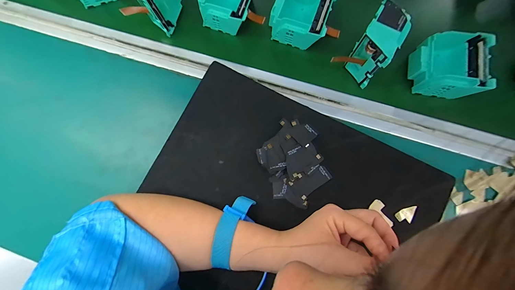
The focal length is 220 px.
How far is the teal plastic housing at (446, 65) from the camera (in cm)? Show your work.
Endpoints: (407, 78), (496, 78)
Physical span ≈ 11.5 cm
Span in the image = 496 − 407 = 89 px
Depth = focal length × physical span / span in the image = 220 × 11.5 / 89 = 28.4 cm
